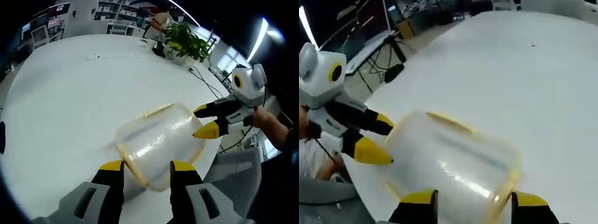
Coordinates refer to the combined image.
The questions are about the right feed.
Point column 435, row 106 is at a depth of 32 centimeters.
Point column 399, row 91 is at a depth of 44 centimeters.
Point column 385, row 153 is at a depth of 16 centimeters.
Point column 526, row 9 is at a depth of 69 centimeters.
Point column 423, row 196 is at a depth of 9 centimeters.
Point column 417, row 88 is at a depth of 40 centimeters.
